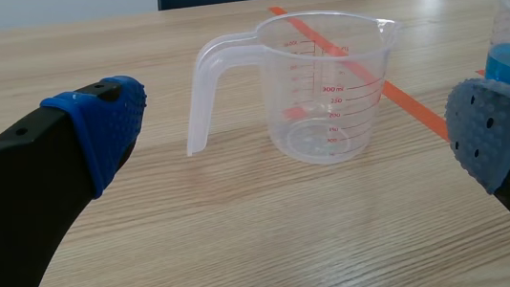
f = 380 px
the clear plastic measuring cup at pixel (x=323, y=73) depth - 215 millimeters
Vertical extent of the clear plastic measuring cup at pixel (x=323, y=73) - 90 millimeters
